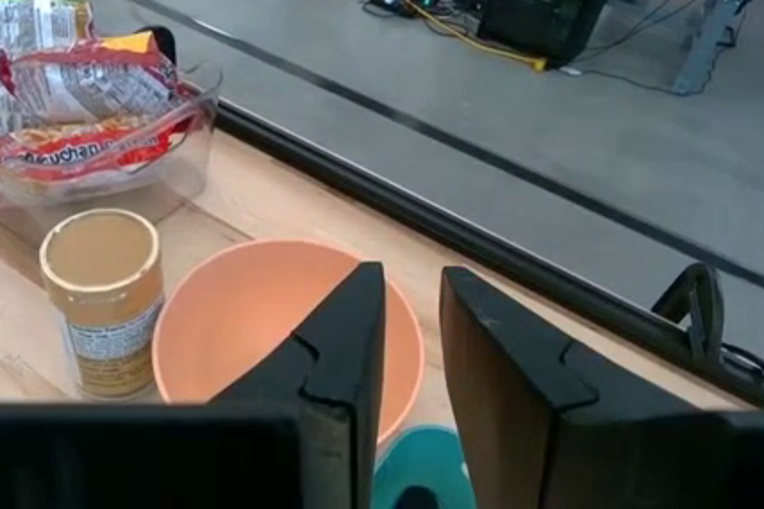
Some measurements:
the orange bowl at <250, 293> vertical offset from gripper line, tool frame - Down by 5.5 inches.
the orange bowl at <250, 293> side relative to gripper (left/right) - Left.
fingertip plane to the orange bowl at <250, 293> - 9.2 inches.
